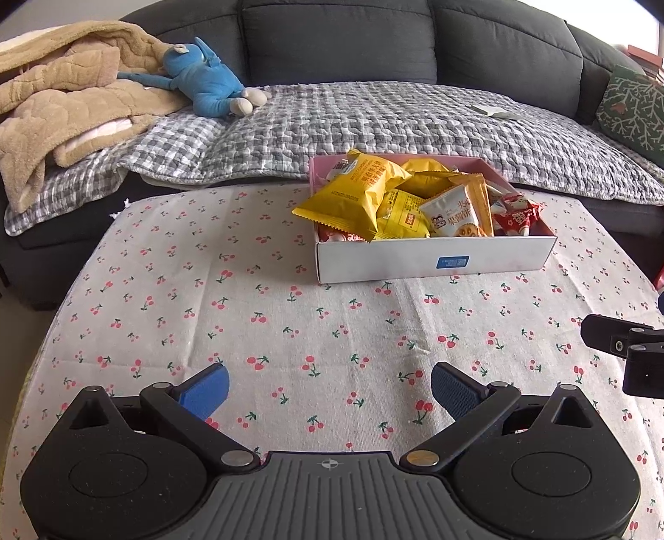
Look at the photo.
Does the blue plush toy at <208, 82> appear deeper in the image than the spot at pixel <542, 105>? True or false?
false
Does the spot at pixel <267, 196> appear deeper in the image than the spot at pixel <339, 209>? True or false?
true
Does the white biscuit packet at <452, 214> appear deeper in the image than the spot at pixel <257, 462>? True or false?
true
